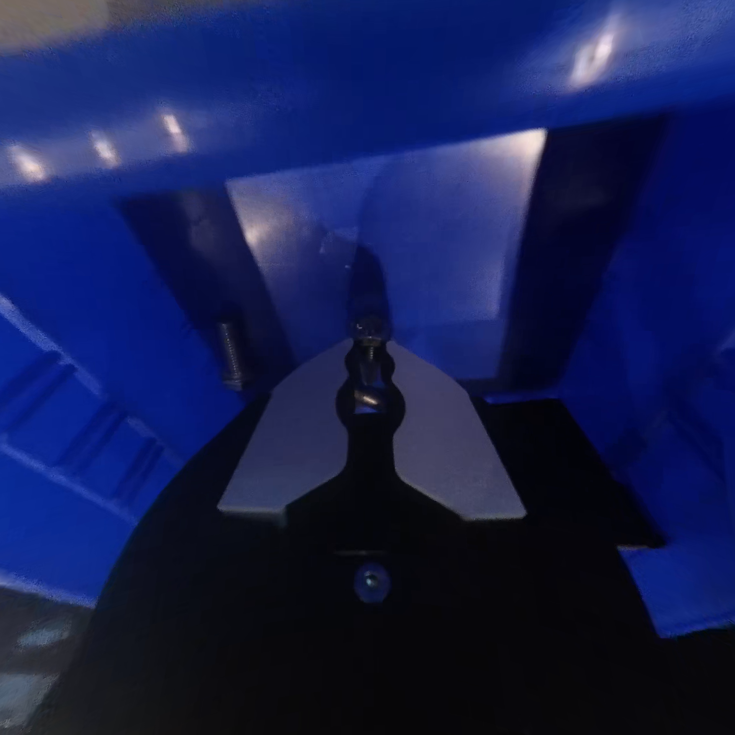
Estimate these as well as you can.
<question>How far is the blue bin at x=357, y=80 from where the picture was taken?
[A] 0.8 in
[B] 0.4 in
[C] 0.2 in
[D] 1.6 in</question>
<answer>[D]</answer>
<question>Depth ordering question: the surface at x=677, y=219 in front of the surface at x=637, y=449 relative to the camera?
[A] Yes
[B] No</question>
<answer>[A]</answer>
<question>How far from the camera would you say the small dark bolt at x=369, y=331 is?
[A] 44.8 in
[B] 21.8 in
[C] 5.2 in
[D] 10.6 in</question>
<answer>[C]</answer>
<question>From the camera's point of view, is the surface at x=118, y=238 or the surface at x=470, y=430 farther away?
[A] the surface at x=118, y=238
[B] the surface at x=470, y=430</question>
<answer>[A]</answer>
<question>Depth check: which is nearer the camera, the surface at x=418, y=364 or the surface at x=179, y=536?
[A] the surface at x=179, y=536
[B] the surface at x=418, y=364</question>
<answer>[A]</answer>
